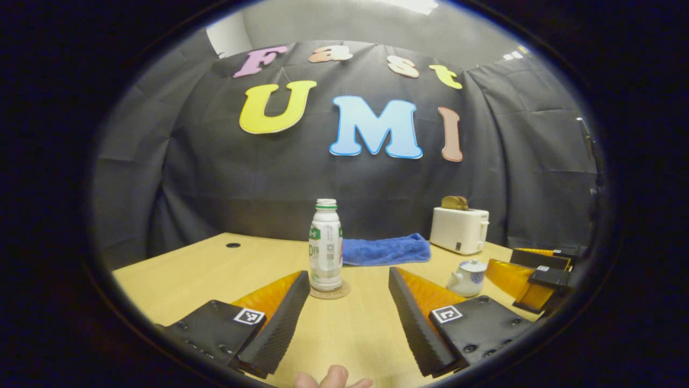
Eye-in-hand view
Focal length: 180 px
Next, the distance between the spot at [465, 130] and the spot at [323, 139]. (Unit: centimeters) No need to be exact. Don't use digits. seventy-two centimetres
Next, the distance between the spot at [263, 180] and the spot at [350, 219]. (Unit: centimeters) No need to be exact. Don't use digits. thirty-six centimetres
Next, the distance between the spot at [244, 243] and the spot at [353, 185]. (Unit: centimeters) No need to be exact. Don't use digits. forty-six centimetres
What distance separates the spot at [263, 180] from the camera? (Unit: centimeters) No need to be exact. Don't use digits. fifty-seven centimetres
